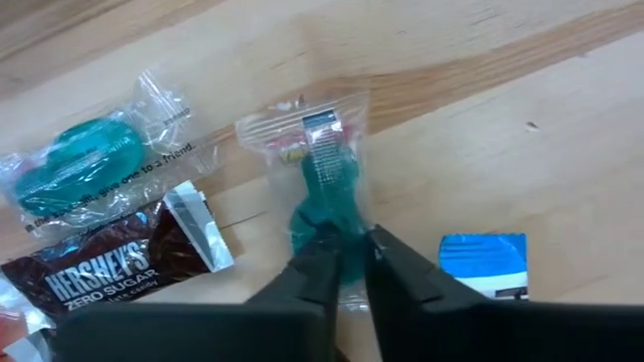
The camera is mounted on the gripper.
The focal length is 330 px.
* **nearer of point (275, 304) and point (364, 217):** point (275, 304)
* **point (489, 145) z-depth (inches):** 4
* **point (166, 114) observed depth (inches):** 4
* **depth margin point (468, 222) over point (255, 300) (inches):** 2
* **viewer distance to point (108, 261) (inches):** 4
